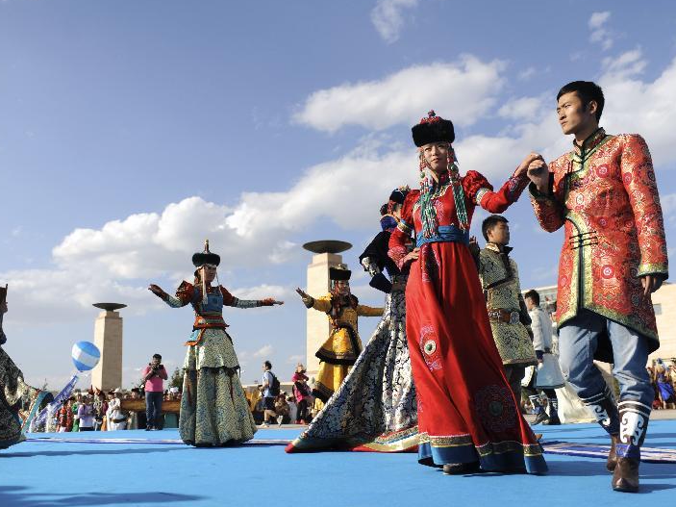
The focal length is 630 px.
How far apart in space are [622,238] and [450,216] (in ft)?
3.59

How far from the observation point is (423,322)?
3.70 metres

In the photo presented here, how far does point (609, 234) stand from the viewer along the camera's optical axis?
3.04 metres

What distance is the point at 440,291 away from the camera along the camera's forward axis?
3705 millimetres

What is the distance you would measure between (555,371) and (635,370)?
259 inches

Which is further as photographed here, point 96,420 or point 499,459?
point 96,420

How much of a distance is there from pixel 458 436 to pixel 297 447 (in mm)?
2105

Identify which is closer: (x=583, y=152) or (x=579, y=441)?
(x=583, y=152)

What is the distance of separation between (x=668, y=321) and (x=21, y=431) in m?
50.4

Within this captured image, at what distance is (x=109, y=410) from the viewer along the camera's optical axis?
17.0m

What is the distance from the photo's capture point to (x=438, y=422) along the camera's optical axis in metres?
3.52

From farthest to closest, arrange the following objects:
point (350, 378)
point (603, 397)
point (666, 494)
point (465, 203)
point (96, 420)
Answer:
point (96, 420)
point (350, 378)
point (465, 203)
point (603, 397)
point (666, 494)

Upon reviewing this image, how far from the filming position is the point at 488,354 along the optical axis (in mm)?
3601

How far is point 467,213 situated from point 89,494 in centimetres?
261

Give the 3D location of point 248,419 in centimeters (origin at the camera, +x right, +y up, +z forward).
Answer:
(-104, -194, 727)

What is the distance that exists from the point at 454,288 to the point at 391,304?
67.7 inches

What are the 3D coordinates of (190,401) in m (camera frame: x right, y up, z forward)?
(-1.69, -1.70, 7.14)

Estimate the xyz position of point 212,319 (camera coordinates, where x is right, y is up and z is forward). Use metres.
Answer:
(-1.48, -0.78, 7.33)

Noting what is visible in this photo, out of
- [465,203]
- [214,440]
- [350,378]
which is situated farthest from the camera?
[214,440]

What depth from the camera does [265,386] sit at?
15.4 m

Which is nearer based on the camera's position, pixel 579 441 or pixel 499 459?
pixel 499 459

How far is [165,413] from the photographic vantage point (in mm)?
17071

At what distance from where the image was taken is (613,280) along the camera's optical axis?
2.94m
